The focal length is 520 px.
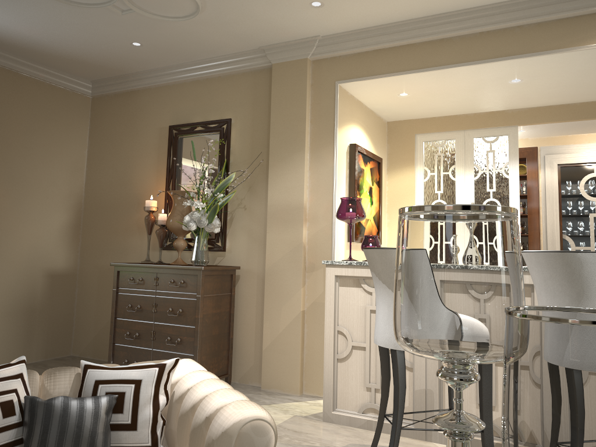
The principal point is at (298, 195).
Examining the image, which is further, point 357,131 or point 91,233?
point 91,233

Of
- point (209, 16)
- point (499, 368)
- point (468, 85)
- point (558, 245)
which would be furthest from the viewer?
point (558, 245)

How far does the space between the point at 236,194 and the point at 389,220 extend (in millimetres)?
1363

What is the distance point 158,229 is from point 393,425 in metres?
2.34

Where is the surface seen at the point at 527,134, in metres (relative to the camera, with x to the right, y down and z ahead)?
(2.30, -0.62, 5.18)

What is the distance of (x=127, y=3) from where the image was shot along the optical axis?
10.1 feet

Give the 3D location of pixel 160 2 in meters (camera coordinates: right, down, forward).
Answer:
(-0.82, -1.16, 3.08)

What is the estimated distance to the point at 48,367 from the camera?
12.8ft

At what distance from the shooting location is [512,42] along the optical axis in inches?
118

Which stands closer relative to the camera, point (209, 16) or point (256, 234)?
point (209, 16)

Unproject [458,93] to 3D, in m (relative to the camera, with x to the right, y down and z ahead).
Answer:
(1.14, -0.73, 3.65)

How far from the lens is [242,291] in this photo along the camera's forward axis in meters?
3.66

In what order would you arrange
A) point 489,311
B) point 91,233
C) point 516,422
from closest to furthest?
point 516,422
point 489,311
point 91,233

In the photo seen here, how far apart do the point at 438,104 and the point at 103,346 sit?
3308 millimetres

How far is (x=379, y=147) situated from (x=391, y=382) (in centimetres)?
210

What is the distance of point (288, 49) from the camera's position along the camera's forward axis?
12.0 feet

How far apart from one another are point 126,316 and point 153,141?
4.75 ft

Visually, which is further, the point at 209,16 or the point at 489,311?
the point at 209,16

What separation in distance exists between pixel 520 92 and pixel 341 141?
1.29 meters

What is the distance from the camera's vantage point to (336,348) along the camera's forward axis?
2.84 metres

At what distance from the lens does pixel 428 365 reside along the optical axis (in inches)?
102

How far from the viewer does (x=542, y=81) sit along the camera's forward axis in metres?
3.36

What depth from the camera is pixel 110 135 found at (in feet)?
14.7
